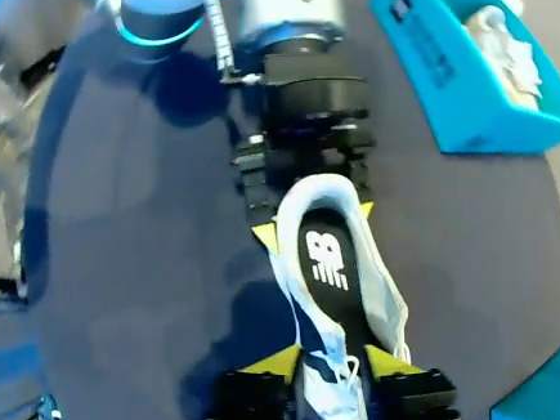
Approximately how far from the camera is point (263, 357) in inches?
10.11

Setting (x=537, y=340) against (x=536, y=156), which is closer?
(x=537, y=340)

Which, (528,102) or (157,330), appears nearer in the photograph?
(157,330)

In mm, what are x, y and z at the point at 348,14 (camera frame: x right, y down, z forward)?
(103, -375, 405)

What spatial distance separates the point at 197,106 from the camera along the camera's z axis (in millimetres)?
331

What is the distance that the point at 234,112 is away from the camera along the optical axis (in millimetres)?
330

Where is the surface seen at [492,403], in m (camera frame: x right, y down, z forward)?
(0.313, 0.293, 0.236)

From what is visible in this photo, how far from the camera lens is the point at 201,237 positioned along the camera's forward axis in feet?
0.945

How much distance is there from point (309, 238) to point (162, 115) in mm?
257

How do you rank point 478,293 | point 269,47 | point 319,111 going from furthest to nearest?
point 478,293 > point 269,47 > point 319,111

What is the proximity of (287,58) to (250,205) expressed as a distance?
0.419ft

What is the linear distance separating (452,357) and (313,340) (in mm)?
196

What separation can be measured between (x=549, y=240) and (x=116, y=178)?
707 millimetres

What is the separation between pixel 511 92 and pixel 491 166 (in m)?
0.163

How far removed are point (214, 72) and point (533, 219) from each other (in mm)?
574

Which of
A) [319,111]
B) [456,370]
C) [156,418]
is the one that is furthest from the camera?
[456,370]

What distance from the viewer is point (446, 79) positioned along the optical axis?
0.944ft

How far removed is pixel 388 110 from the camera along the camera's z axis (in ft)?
1.135

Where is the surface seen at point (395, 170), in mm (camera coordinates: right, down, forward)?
(145, -53, 321)

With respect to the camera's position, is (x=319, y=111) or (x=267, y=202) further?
(x=267, y=202)

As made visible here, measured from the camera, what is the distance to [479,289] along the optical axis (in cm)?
28.5

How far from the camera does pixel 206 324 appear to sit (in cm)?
26.4

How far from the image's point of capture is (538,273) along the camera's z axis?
295mm
